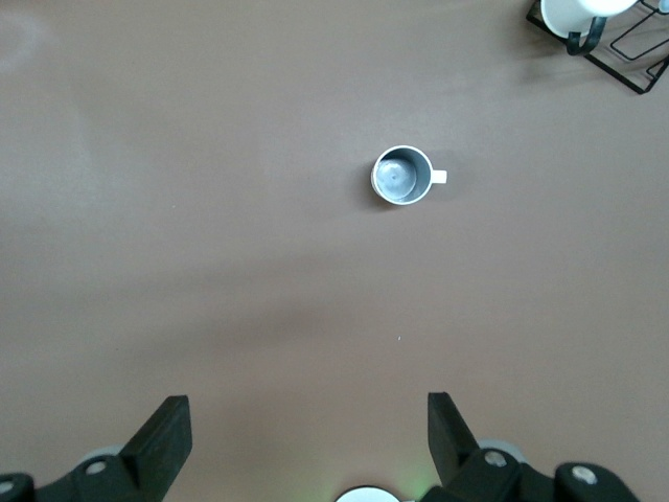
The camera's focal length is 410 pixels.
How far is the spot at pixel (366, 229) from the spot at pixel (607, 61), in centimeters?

45.7 cm

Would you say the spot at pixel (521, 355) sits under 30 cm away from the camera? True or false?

False

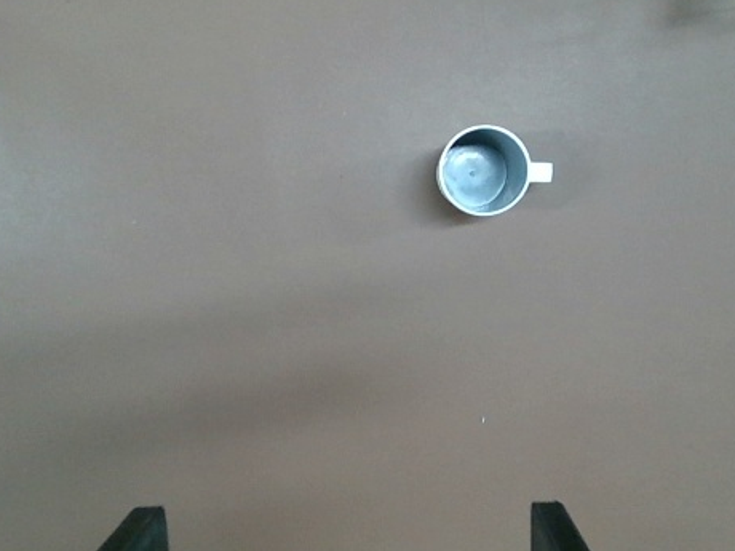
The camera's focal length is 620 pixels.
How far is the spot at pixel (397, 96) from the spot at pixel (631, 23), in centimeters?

25.0 cm

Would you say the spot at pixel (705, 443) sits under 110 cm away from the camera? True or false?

True

